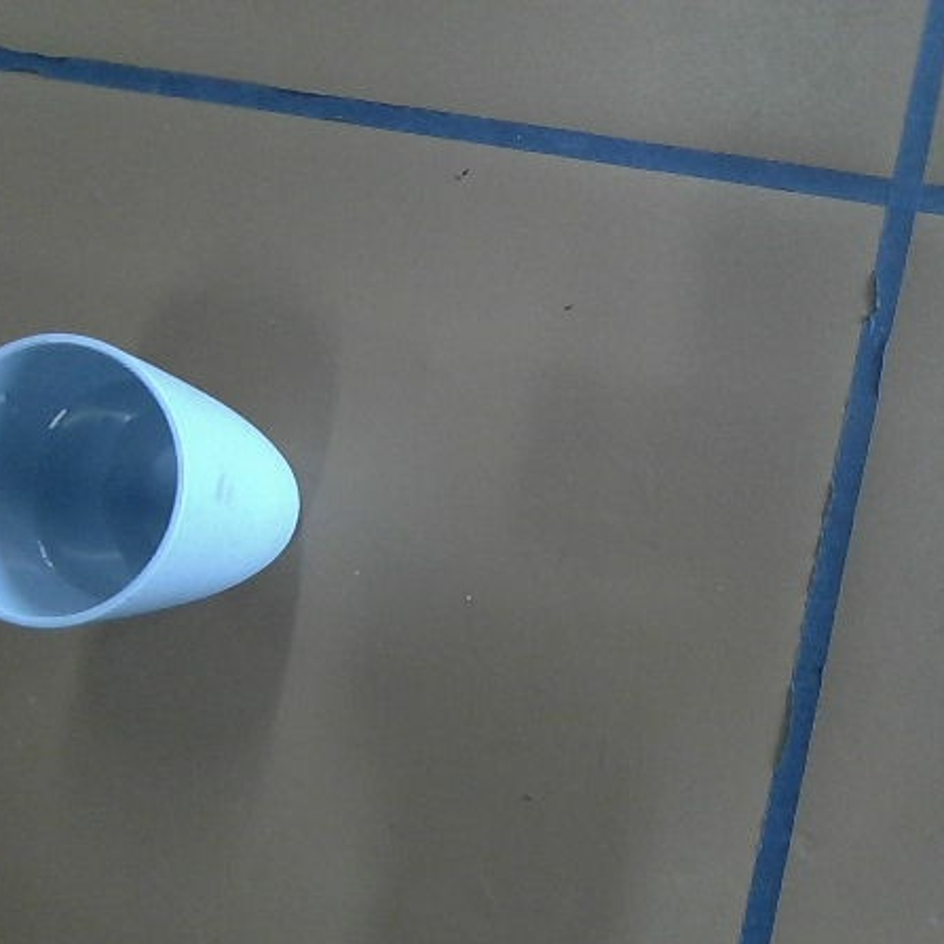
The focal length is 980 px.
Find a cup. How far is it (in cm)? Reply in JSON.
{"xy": [93, 491], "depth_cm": 33.2}
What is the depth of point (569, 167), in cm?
35.7
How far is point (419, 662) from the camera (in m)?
0.352
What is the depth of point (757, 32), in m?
0.352
